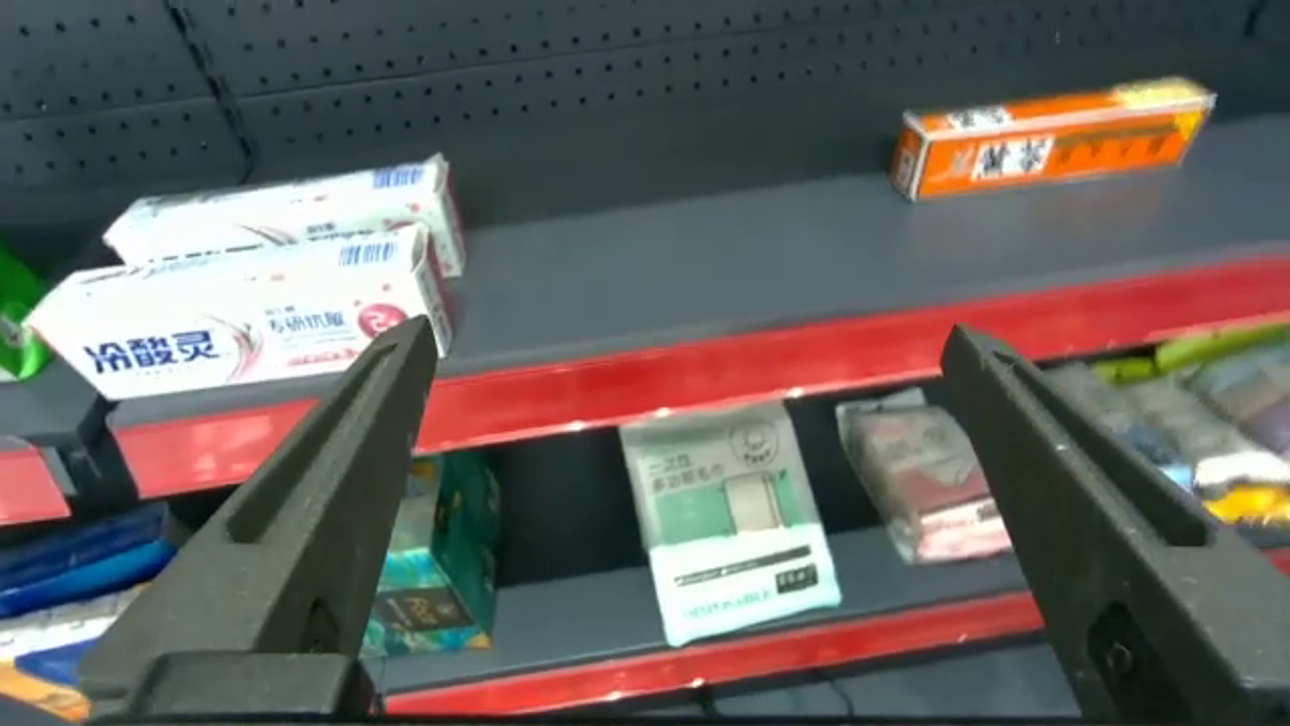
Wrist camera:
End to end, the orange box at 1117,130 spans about 187 mm.
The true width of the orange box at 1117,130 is 52 mm.
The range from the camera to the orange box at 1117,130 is 408 mm.
